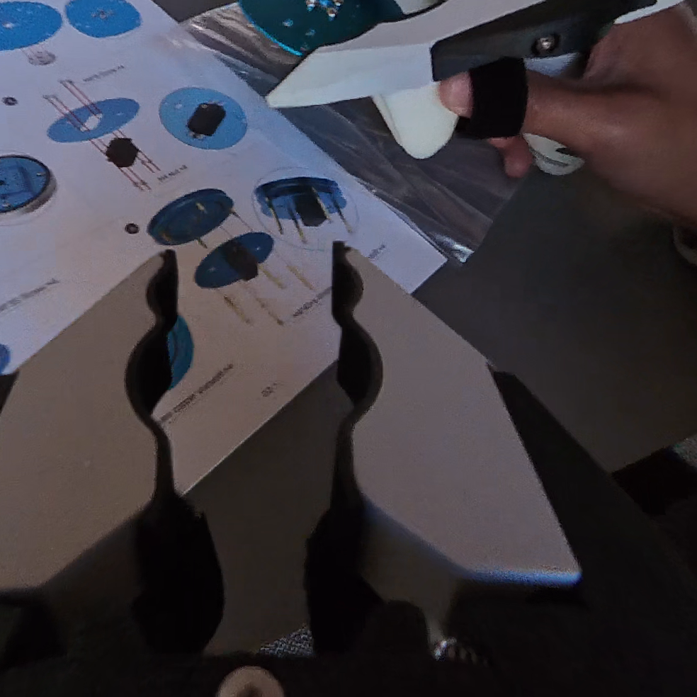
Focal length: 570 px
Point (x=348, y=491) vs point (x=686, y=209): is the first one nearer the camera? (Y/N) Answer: Y.
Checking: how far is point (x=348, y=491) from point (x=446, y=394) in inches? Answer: A straight line from point (x=348, y=491) to point (x=446, y=394) would be 1.0 in long.
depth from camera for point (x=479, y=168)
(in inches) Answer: Measured from the camera, point (x=479, y=168) is 11.5 in away.
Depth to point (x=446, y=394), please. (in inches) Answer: From the viewpoint of this photo, point (x=446, y=394) is 3.7 in away.
